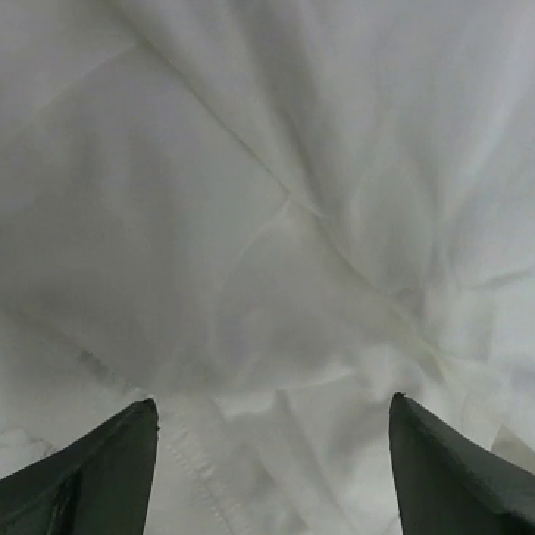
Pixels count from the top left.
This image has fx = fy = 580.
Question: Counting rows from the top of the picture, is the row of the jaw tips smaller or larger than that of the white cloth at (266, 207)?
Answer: Larger.

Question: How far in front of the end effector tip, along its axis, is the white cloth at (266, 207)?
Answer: 5.7 centimetres.

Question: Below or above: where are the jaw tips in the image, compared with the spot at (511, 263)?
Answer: Below.

